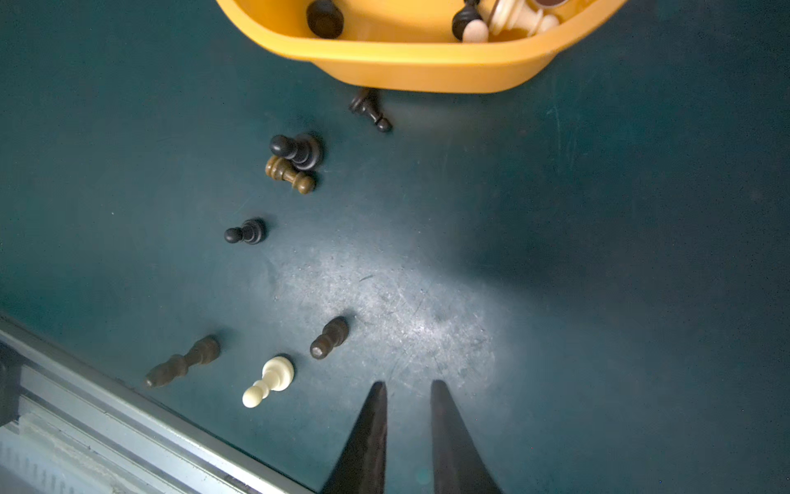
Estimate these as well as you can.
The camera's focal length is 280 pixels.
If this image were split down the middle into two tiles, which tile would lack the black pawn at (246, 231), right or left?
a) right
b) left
a
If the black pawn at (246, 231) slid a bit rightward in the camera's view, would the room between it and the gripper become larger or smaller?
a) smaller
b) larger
a
